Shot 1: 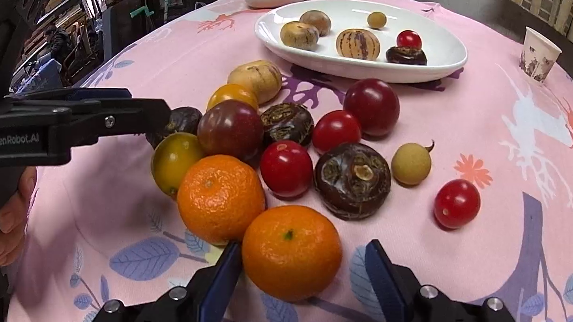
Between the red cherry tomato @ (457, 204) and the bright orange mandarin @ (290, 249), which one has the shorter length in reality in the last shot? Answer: red cherry tomato
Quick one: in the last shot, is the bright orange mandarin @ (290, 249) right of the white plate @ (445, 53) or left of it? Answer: left
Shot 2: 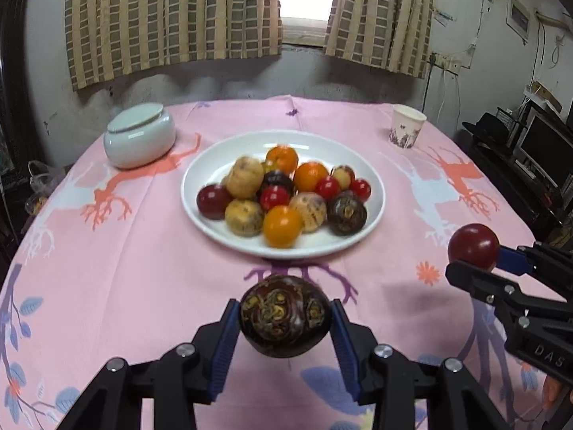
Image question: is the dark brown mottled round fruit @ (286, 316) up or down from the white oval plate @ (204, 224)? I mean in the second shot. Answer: down
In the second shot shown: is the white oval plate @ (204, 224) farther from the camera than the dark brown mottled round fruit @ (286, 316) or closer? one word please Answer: farther
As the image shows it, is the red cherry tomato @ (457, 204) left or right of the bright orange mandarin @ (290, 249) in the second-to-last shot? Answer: right
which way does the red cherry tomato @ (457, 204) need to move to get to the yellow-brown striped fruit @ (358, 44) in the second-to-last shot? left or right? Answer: left
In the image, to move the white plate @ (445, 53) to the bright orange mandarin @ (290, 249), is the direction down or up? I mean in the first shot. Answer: down
